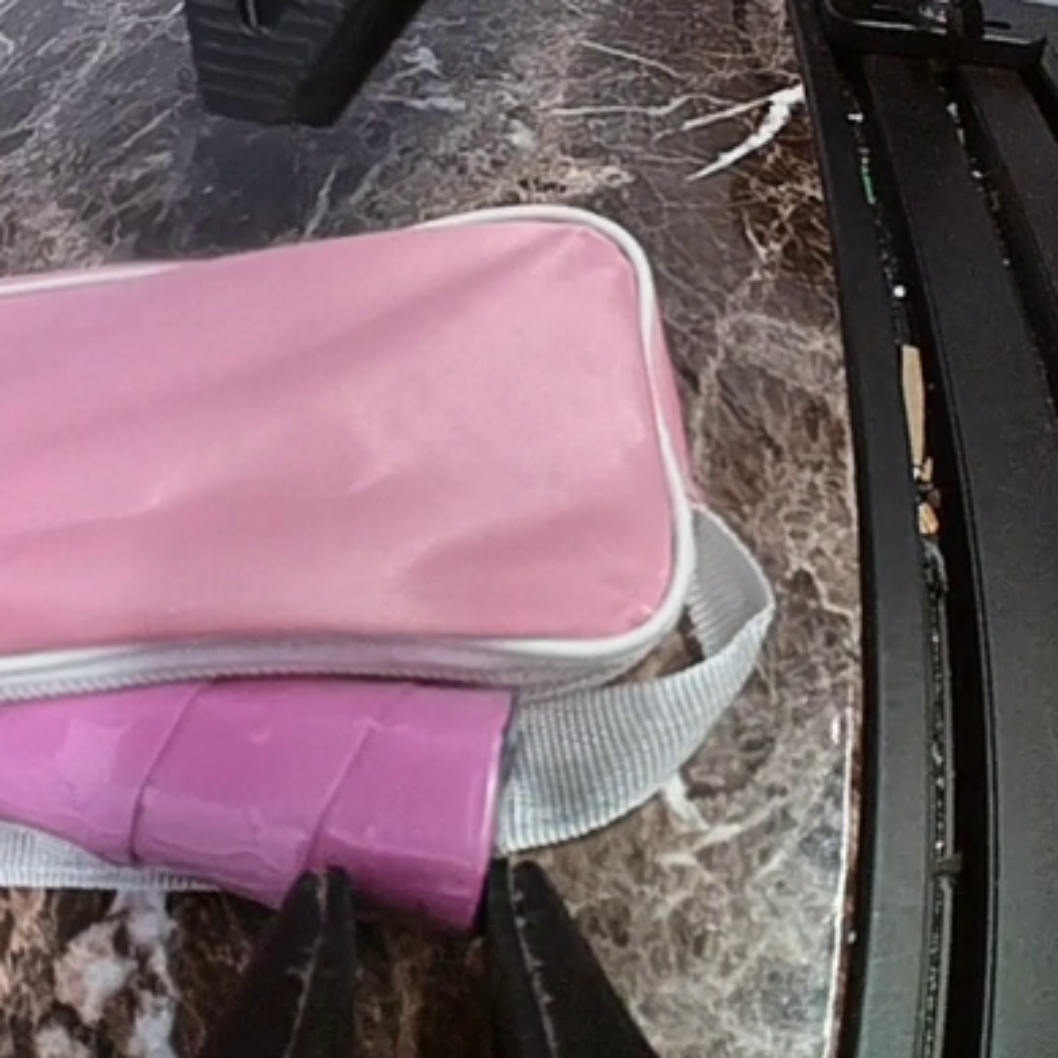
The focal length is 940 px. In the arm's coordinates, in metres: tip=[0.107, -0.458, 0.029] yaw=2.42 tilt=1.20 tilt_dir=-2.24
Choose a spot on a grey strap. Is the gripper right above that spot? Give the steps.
Grey strap: pixel (640, 732)
Where the gripper would land: (442, 938)
Error right in the image ≈ 0.028 m
Error up in the image ≈ 0.022 m
Image right, in the arm's axes = (cos(yaw), sin(yaw)) = (cos(2.42), sin(2.42)) = (-0.751, 0.661)
Image up, in the arm's axes = (-sin(yaw), cos(yaw)) = (-0.661, -0.751)
Move = error right · image right + error up · image up = 0.028 · (-0.751, 0.661) + 0.022 · (-0.661, -0.751) = (-0.036, 0.002) m
Target = tip + move = (0.107, -0.458) + (-0.036, 0.002) = (0.071, -0.456) m
Distance to move = √((-0.036)² + 0.002²) = 0.036 m
Lined up (within 0.02 m)? 0.036 ≥ 0.02, so no
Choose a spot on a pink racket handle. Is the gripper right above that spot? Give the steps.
Pink racket handle: pixel (205, 760)
Where the gripper would land: (442, 938)
Error right in the image ≈ -0.023 m
Error up in the image ≈ 0.016 m
Image right, in the arm's axes = (cos(yaw), sin(yaw)) = (cos(2.42), sin(2.42)) = (-0.751, 0.661)
Image up, in the arm's axes = (-sin(yaw), cos(yaw)) = (-0.661, -0.751)
Move = error right · image right + error up · image up = -0.023 · (-0.751, 0.661) + 0.016 · (-0.661, -0.751) = (0.007, -0.027) m
Target = tip + move = (0.107, -0.458) + (0.007, -0.027) = (0.114, -0.485) m
Distance to move = √(0.007² + (-0.027)²) = 0.028 m
Lined up (within 0.02 m)? 0.028 ≥ 0.02, so no
